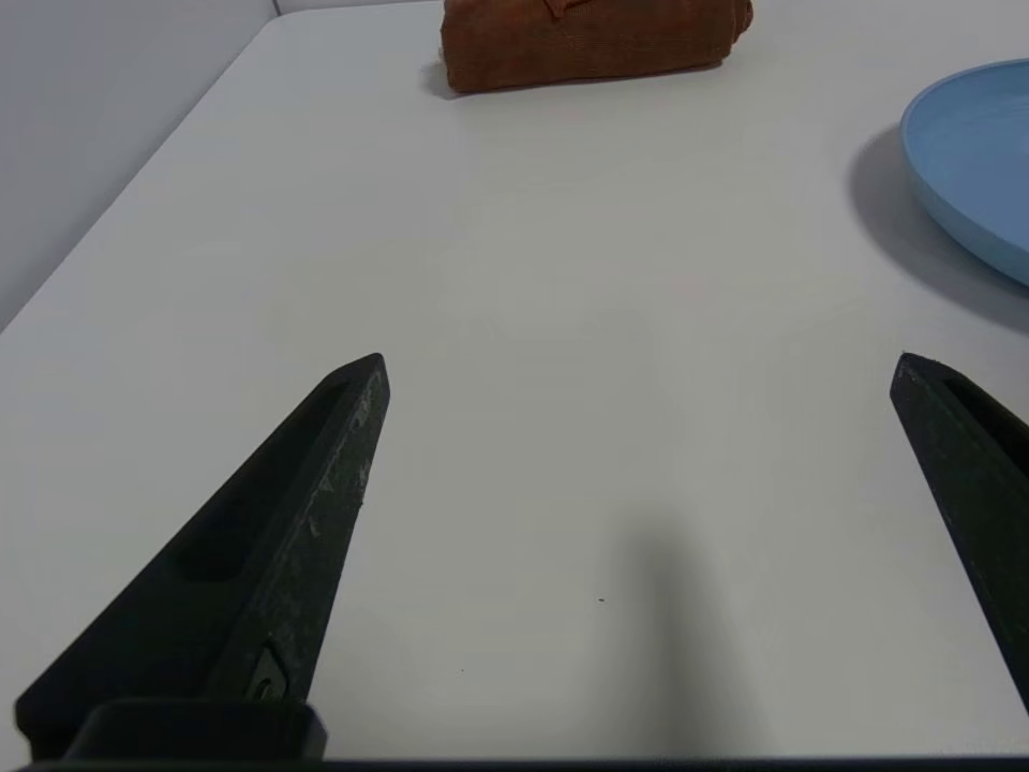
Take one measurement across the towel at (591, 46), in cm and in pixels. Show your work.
Actual size ≈ 16.7 cm
Opposite edges: (443, 46), (731, 46)
Apparent size = 731 − 443 = 288 px
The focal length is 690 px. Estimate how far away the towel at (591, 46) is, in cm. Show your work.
Distance = focal length × actual size / apparent size = 690 × 16.7 / 288 = 40.0 cm
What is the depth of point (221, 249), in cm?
31.8
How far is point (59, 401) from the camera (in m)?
0.254
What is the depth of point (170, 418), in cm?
24.4
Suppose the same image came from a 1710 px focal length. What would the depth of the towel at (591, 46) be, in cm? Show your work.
Distance = focal length × actual size / apparent size = 1710 × 16.7 / 288 = 99.2 cm
